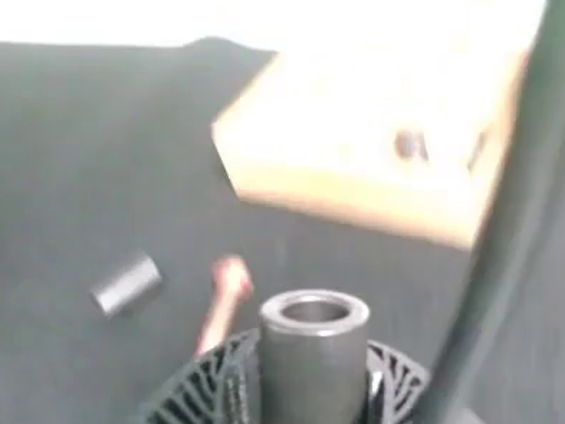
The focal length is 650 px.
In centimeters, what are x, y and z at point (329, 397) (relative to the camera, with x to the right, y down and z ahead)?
(0.8, 3.2, 10.9)

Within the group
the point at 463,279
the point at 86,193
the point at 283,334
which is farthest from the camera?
the point at 86,193

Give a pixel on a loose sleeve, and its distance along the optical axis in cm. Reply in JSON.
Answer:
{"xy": [127, 282], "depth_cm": 36.8}

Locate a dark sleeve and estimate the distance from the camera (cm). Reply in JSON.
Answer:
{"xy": [311, 404], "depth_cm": 10.9}

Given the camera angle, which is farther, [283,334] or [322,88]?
[322,88]

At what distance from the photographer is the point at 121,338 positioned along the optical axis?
0.345m

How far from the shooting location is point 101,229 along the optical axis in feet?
1.348

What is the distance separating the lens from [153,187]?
0.427 meters

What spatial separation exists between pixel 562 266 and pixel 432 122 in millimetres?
135

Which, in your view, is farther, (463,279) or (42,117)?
(42,117)

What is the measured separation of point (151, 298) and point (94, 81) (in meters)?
0.244

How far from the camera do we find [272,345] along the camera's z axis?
0.110 meters

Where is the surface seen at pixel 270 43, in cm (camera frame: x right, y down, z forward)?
(-0.8, -13.0, 51.9)

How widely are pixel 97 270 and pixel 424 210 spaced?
0.628 feet

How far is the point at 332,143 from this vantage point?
410 millimetres

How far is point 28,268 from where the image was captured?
40.2cm

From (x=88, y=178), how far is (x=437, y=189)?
24.6 cm

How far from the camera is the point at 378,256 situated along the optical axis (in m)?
0.339

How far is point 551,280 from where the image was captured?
30.0cm
